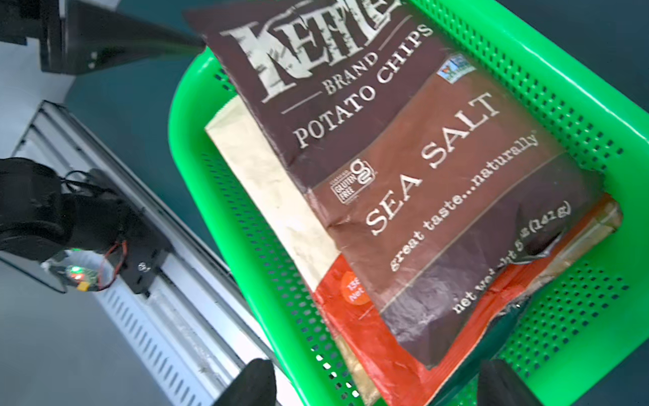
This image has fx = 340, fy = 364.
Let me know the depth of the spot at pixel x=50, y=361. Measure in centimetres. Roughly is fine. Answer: 52 centimeters
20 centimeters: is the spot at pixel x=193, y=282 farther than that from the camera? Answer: yep
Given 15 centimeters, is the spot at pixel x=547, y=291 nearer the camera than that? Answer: nope
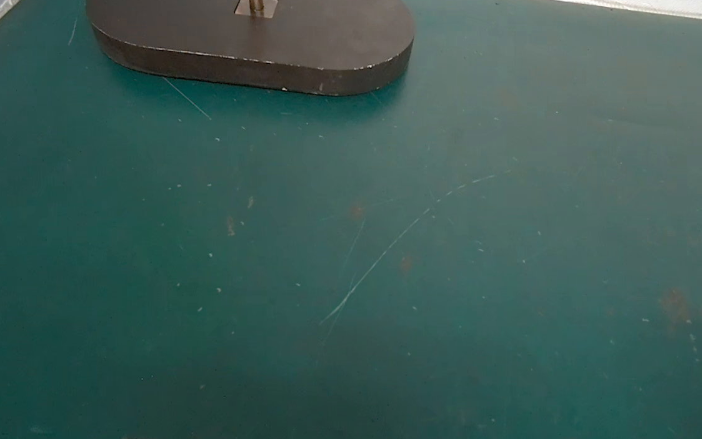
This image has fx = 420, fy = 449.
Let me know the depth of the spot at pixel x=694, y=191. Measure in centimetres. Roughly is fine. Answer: 24 centimeters
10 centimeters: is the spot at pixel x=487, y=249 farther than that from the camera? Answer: yep
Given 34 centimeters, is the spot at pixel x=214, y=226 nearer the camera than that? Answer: yep
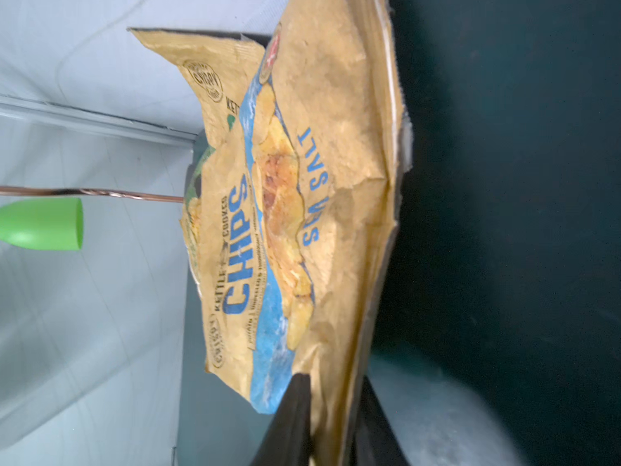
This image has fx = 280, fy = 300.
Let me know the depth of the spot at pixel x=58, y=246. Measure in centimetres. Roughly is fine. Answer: 47 centimeters
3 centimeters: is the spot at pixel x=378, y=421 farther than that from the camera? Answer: yep
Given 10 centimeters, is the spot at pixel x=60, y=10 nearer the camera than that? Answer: nope
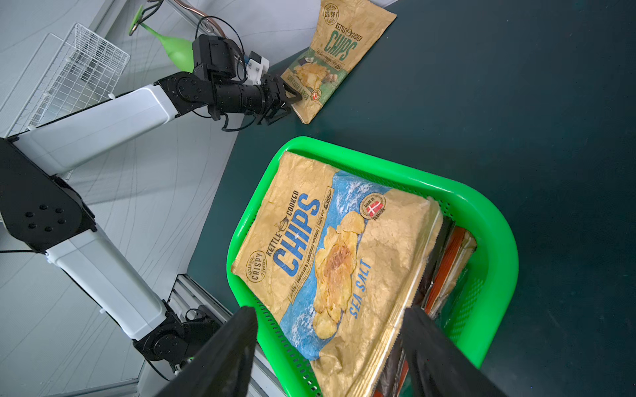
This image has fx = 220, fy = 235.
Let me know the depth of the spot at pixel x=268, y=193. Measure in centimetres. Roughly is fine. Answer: 40 centimeters
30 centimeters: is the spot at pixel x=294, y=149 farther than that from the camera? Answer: yep
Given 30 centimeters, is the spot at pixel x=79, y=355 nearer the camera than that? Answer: nope
